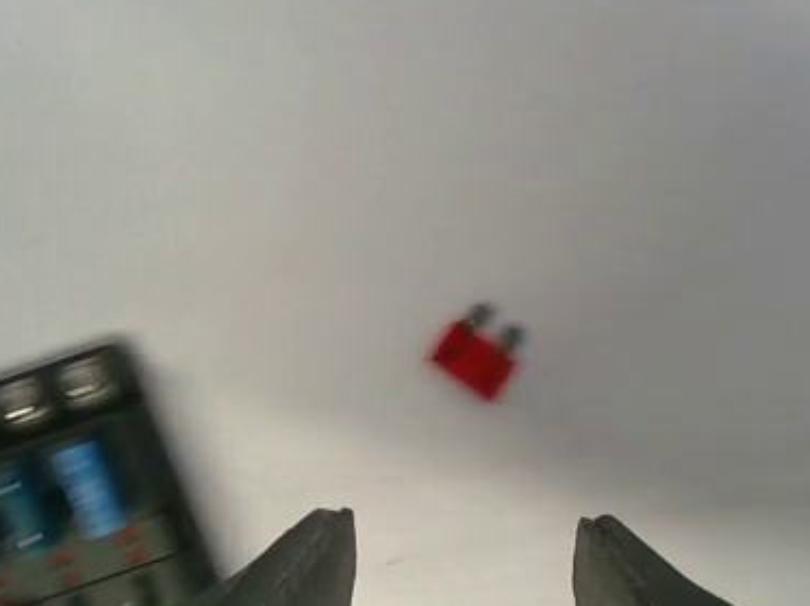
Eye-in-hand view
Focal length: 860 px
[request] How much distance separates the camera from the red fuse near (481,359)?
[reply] 20.1 centimetres.
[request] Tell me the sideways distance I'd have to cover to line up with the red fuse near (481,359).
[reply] Right: 0.6 centimetres.
